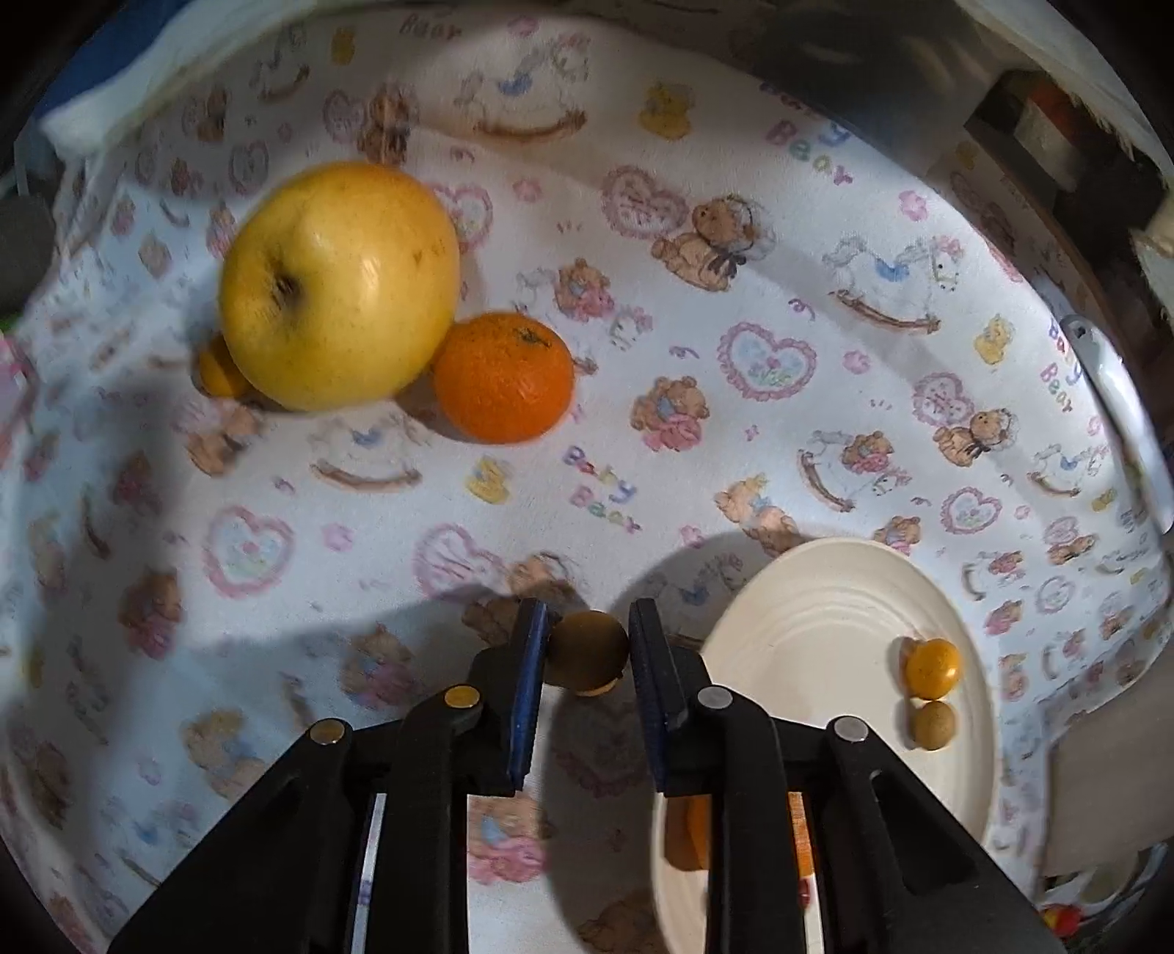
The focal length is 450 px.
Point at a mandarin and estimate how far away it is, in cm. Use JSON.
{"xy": [503, 372], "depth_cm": 13.8}
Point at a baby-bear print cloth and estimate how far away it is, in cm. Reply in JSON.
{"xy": [808, 343], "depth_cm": 14.0}
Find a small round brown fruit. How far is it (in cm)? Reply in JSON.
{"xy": [935, 723], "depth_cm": 13.1}
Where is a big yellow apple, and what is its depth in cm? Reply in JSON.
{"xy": [340, 282], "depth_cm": 9.6}
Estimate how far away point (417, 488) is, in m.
0.147
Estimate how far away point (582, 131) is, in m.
0.106
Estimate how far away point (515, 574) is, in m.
0.142
